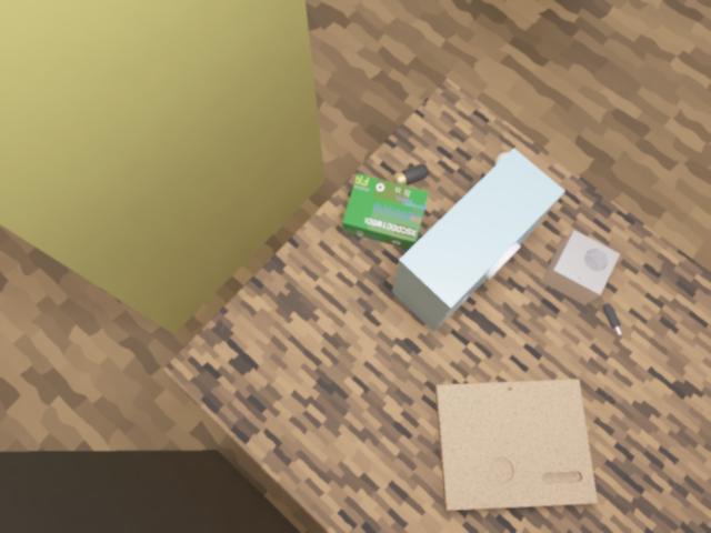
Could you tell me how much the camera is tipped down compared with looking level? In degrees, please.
73 degrees
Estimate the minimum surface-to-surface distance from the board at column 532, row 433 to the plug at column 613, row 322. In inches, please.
3.3 inches
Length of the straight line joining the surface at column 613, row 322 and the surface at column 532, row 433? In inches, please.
7.2 inches
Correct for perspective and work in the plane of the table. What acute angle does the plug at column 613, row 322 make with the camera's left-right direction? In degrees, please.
71 degrees
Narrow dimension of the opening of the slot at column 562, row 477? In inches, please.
0.5 inches
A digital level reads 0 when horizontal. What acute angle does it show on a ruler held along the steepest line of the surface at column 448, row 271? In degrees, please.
0 degrees
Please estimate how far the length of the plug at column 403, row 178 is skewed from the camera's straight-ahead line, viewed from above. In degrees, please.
67 degrees
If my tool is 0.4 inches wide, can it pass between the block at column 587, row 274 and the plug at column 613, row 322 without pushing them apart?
Yes
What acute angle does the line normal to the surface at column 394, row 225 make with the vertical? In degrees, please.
0 degrees
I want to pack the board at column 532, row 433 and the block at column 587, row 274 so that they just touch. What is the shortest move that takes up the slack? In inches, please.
4.0 inches
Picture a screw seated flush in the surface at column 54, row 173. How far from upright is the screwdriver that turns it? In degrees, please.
90 degrees
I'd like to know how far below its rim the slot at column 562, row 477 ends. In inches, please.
0.4 inches
